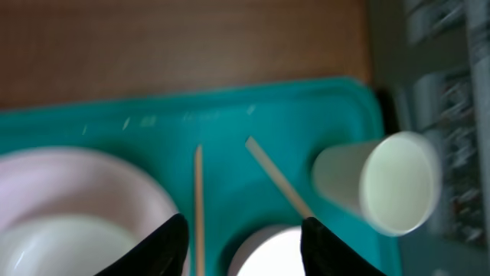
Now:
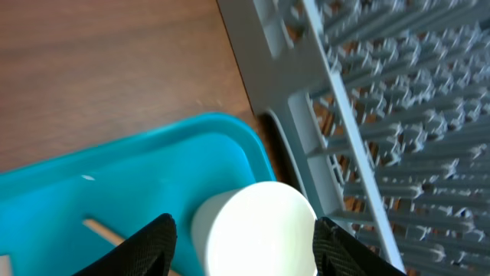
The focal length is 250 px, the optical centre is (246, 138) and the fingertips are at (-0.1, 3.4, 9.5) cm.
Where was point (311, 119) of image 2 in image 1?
[438, 98]
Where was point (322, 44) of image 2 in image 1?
[472, 39]
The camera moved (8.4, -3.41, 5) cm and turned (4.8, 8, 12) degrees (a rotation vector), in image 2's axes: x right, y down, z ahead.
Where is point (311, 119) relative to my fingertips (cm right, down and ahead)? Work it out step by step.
Match in image 1: (438, 98)
Lens distortion: small
Corrected for the turn = (438, 98) rotated by (-4.8, -8, -12) degrees = (377, 90)
Disparity in x = 377 - 311 = 66 px
Pixels from centre = 377 - 246 = 131 px
Depth = (focal length · move right - pixels from centre · move ahead) / disparity = (250 · 8.4 - 131 · 5) / 66 = (2100 - 655) / 66 = 1445 / 66 = 21.9 cm
Right of the camera = (x - centre x) · depth / focal length = (311 - 246) · 21.9 / 250 = 5.7 cm
Down from the camera = (y - centre y) · depth / focal length = (119 - 138) · 21.9 / 250 = -1.7 cm
Offset = (right, down, depth) - fingertips = (5.7, -1.7, 21.9) - (-0.1, 3.4, 9.5) = (5.8, -5.1, 12.4) cm
Between the fingers? no
